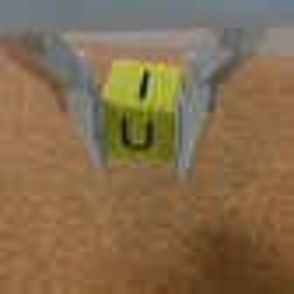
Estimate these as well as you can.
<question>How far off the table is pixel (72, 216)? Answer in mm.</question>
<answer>0</answer>
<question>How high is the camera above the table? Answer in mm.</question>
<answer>254</answer>
